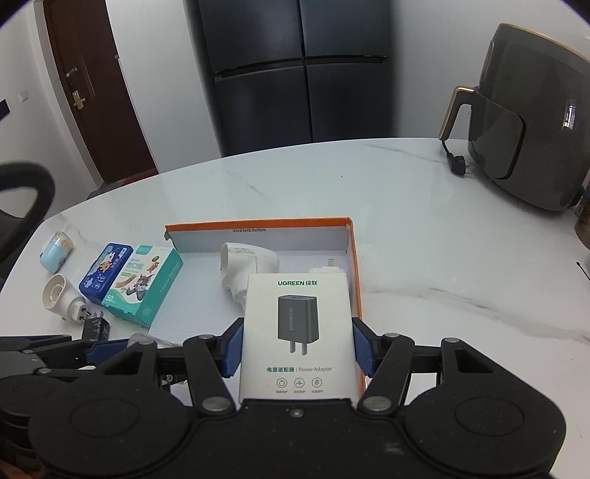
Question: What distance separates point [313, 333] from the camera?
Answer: 12.2 centimeters

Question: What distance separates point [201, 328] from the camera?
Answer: 27.5 centimeters

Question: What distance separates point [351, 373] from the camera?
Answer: 11.0 centimeters

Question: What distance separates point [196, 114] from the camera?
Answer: 107.4 centimeters

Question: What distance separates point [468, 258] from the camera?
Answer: 30.2 centimeters

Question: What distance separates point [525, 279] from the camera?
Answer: 26.8 centimeters

